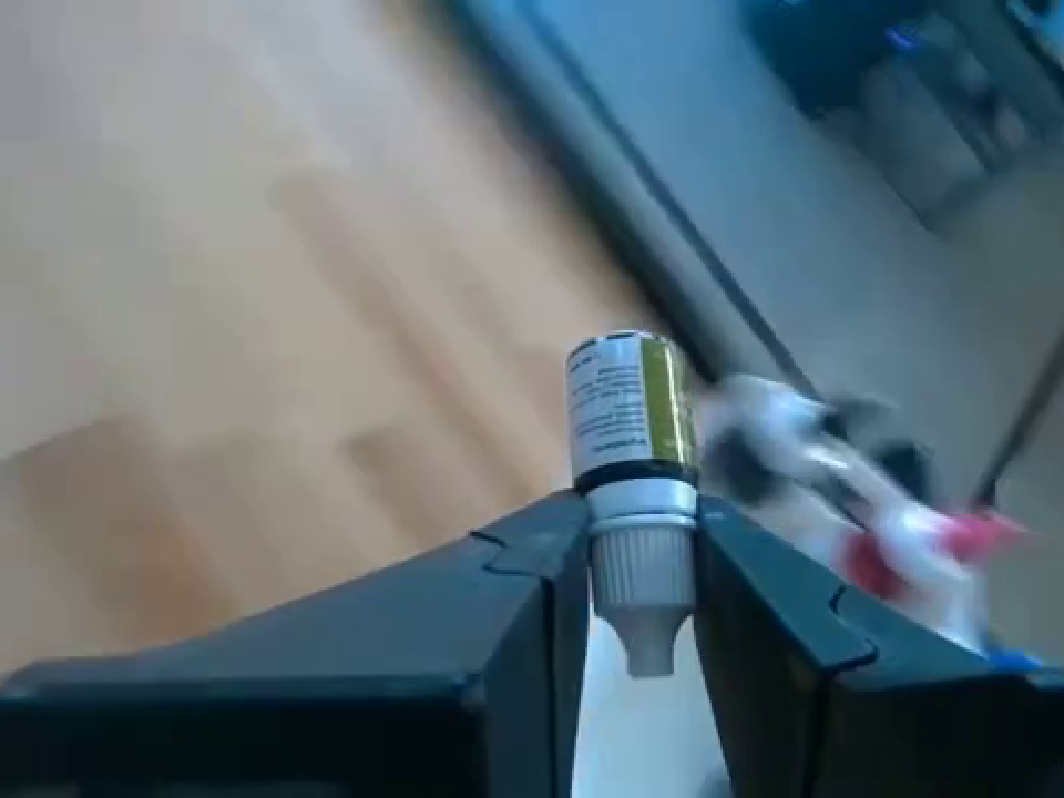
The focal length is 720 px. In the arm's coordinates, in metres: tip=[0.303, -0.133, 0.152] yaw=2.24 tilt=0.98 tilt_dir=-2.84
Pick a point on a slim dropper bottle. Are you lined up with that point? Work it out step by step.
Slim dropper bottle: pixel (626, 422)
Going straight down, the gripper lands at: (646, 523)
Offset right in the image ≈ -0.009 m
Offset up in the image ≈ 0.010 m
Image right, in the arm's axes = (cos(yaw), sin(yaw)) = (cos(2.24), sin(2.24)) = (-0.620, 0.784)
Image up, in the arm's axes = (-sin(yaw), cos(yaw)) = (-0.784, -0.620)
Move = offset right × image right + offset up × image up = -0.009 × (-0.620, 0.784) + 0.010 × (-0.784, -0.620) = (-0.002, -0.013) m
New position = tip + move = (0.303, -0.133) + (-0.002, -0.013) = (0.301, -0.146) m
Distance to move = √((-0.002)² + (-0.013)²) = 0.013 m
Lined up (within 0.02 m)? 0.013 < 0.02, so yes
